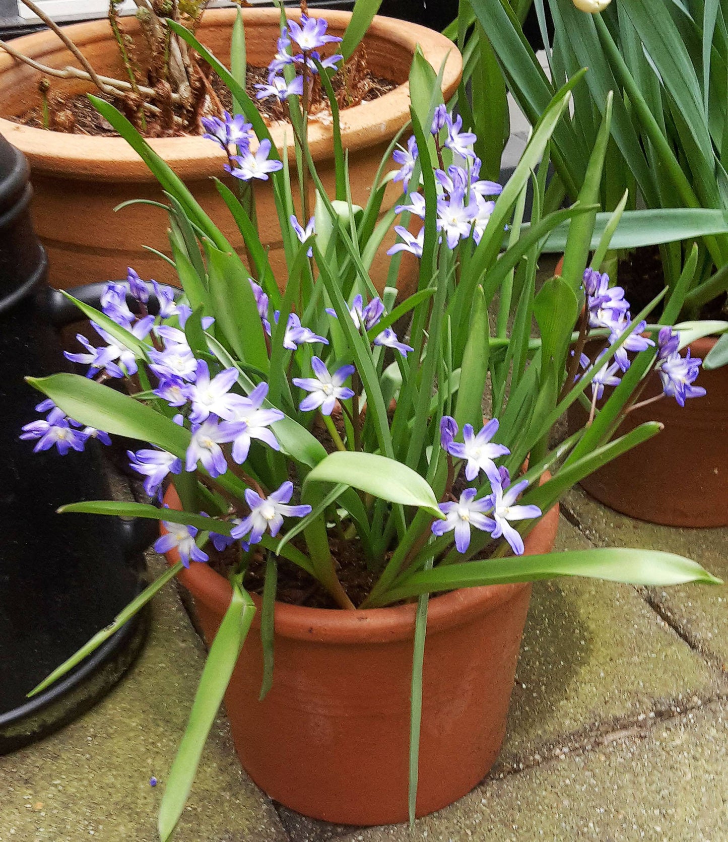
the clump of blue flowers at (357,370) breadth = 30.9 cm
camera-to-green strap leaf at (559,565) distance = 49.9 cm
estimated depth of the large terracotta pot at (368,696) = 58.2 cm
